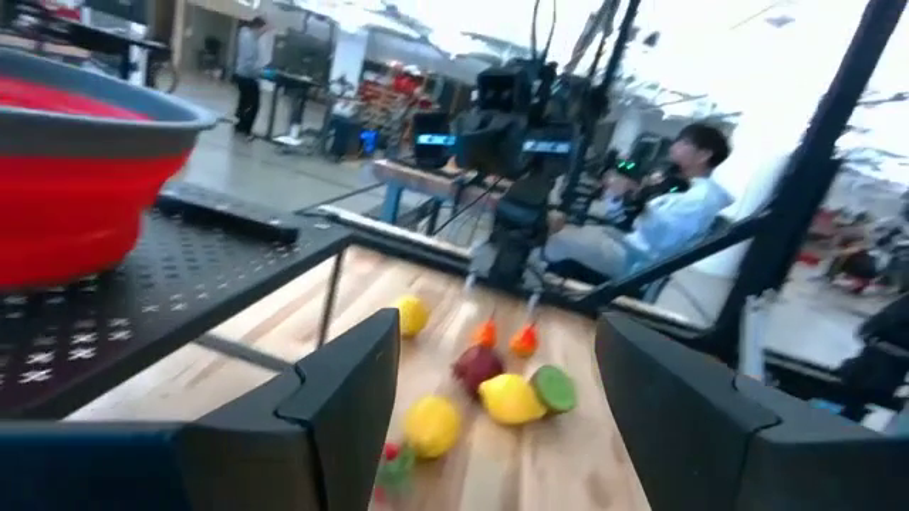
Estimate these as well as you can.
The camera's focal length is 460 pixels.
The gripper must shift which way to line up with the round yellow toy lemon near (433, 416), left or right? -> Going by the photo, left.
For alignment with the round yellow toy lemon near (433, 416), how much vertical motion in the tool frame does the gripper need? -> 0.179 metres down in the tool frame.
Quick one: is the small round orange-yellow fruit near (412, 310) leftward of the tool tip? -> yep
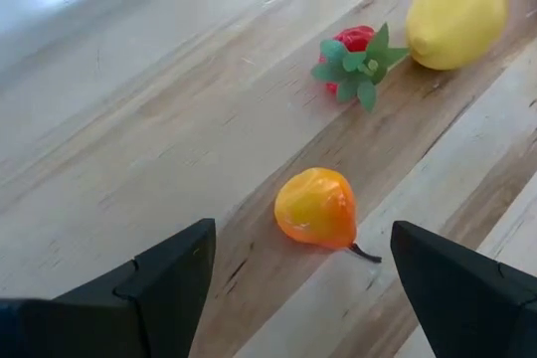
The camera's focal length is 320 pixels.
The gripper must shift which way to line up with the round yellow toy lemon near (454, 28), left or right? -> Going by the photo, right.
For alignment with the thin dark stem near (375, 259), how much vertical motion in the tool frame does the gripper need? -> 0.018 metres down in the tool frame.
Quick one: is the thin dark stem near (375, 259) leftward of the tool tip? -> nope
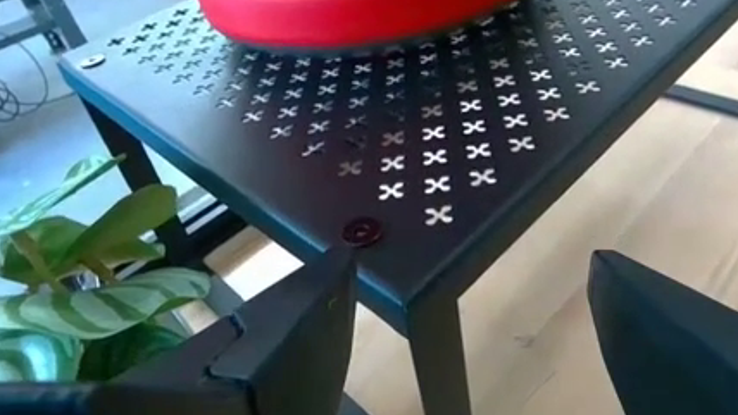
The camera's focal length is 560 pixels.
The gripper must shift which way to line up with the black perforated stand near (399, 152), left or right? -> Going by the photo, left.
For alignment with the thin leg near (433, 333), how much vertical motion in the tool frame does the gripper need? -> 0.020 metres down in the tool frame.
